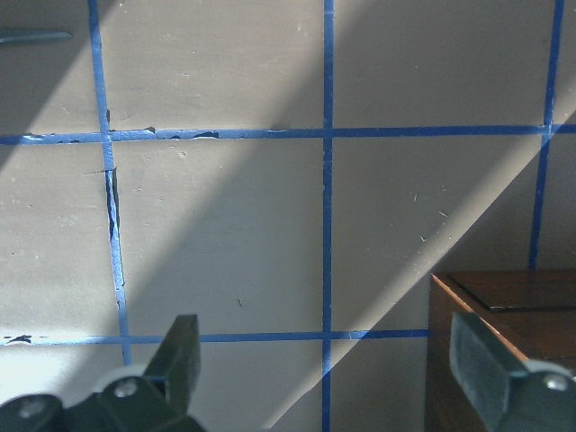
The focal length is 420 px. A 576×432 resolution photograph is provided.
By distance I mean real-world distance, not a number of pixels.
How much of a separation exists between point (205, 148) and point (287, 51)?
132 mm

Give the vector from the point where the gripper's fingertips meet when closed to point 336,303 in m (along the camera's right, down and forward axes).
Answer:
(0.036, 0.065, 0.330)

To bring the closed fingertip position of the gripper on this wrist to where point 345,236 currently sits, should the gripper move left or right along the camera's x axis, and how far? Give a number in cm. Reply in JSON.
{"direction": "right", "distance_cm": 4.5}

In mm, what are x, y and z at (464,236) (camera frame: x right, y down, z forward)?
(192, 24, 476)

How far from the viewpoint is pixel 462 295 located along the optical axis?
414 mm

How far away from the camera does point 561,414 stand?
0.267ft

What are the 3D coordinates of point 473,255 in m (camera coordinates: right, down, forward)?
(0.204, 0.046, 0.480)

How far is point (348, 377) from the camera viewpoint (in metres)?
0.509

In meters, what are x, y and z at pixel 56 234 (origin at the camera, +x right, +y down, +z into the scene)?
(-0.265, 0.022, 0.465)

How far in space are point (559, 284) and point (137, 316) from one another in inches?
17.99

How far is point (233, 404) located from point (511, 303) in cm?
33.7

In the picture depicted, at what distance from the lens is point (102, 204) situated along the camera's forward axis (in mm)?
460

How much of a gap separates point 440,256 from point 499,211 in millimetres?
82

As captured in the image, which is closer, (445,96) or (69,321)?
(445,96)

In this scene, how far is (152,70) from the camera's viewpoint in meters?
0.434

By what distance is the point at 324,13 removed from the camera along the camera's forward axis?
0.427 m

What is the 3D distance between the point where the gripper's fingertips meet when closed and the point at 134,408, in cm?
8.4

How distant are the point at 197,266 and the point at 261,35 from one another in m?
0.258

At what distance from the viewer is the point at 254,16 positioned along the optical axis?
42.6 cm

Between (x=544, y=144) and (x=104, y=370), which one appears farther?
(x=104, y=370)

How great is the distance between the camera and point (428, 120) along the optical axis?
450 millimetres

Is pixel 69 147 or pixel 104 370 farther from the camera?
pixel 104 370

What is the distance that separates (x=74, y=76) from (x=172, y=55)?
10.4 centimetres

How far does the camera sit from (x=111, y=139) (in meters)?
0.447

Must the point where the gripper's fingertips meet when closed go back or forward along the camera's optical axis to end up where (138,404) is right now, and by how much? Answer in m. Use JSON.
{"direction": "back", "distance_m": 0.069}
